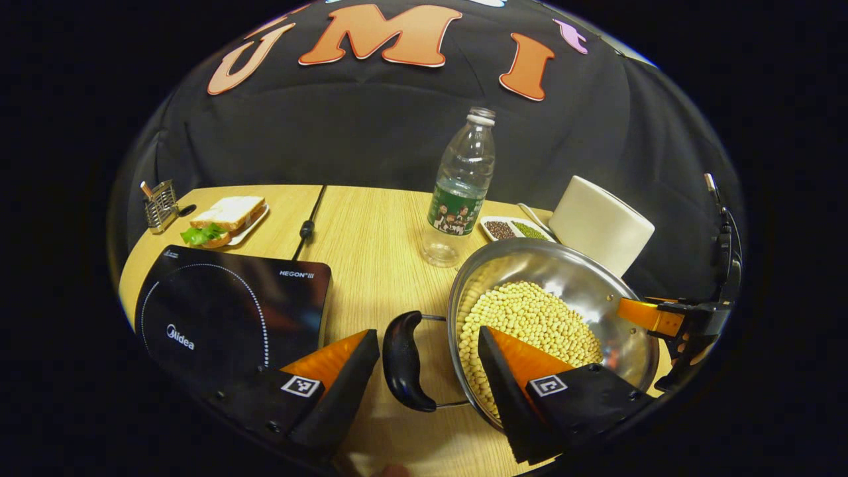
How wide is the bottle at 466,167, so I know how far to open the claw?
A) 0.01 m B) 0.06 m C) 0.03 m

B) 0.06 m

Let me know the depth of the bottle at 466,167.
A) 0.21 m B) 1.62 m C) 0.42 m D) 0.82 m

A) 0.21 m

